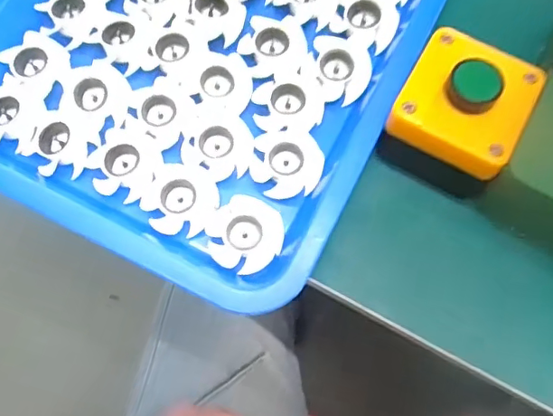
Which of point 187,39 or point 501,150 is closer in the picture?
point 501,150

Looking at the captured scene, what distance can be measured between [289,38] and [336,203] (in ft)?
0.40

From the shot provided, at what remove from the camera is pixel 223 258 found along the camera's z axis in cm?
30.7

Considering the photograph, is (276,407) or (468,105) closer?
(468,105)

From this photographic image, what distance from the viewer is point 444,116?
0.29 metres

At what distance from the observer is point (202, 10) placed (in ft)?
1.15

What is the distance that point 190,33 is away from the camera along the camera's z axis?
1.135ft

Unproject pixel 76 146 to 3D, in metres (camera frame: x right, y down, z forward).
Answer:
(-0.125, -0.038, 0.326)

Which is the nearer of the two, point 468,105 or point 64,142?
point 468,105

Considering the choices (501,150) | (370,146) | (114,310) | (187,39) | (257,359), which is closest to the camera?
(501,150)

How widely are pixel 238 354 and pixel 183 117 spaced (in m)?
0.24

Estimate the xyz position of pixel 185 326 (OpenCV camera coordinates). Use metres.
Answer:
(-0.085, 0.112, 0.492)

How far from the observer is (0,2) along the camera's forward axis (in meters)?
0.34

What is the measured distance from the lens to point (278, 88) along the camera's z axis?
0.33 metres

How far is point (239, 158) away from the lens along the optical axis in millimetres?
330

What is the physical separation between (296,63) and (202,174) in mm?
97

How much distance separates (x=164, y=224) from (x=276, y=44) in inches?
5.48

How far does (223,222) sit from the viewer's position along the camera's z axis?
309 millimetres

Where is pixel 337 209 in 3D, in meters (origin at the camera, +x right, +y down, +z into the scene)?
(0.035, 0.001, 0.299)

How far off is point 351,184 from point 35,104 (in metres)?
0.21

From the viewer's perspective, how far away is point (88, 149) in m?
0.33

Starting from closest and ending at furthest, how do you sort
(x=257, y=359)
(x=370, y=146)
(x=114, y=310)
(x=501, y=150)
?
(x=501, y=150) → (x=370, y=146) → (x=257, y=359) → (x=114, y=310)

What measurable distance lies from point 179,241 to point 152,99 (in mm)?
92
